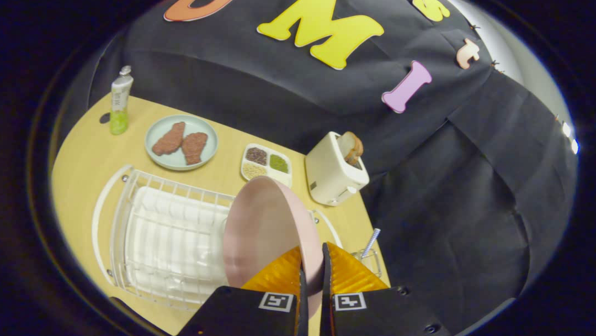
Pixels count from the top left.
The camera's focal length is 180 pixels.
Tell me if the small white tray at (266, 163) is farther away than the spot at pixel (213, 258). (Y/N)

Y

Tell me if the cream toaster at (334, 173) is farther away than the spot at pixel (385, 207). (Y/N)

N

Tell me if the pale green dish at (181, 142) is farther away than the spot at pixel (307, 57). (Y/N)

N

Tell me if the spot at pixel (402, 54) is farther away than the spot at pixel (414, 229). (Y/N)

N

